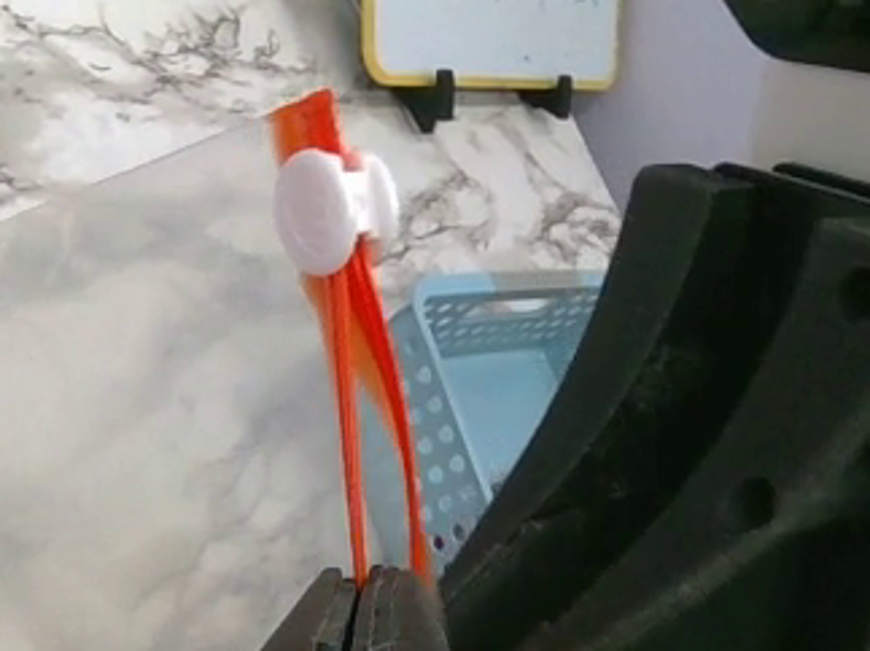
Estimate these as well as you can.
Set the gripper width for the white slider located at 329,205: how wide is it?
About 0.016 m.
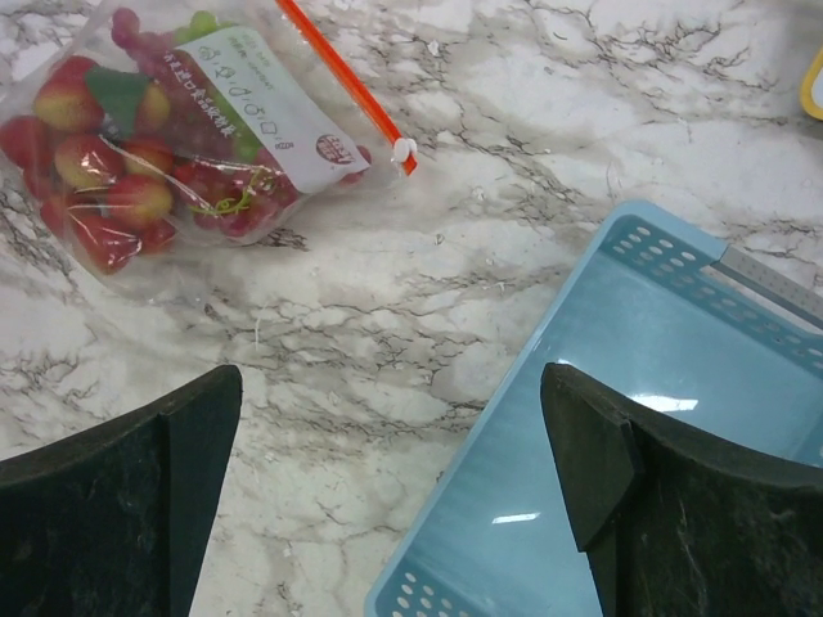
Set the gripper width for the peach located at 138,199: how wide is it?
About 0.039 m.
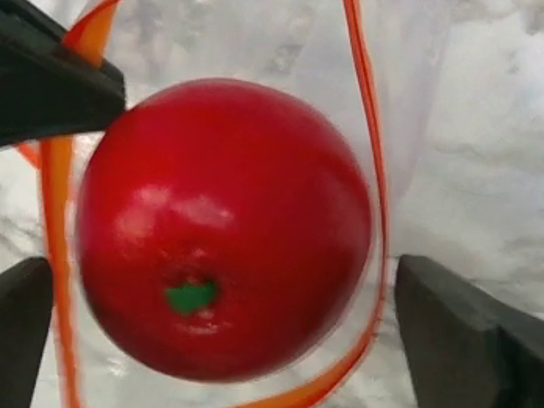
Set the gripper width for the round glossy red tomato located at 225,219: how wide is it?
About 0.073 m.
